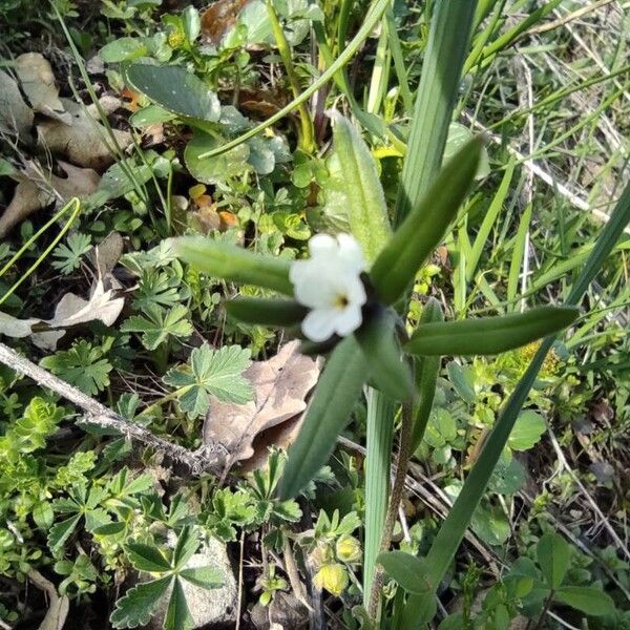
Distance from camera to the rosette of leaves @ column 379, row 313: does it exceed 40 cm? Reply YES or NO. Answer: NO.
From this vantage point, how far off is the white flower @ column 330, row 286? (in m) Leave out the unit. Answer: 0.14
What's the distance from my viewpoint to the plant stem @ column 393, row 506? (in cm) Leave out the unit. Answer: 19
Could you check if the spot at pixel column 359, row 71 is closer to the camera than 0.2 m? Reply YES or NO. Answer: NO.
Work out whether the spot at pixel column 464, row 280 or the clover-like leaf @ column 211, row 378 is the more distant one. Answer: spot at pixel column 464, row 280
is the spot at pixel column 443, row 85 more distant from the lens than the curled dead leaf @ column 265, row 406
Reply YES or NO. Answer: NO.
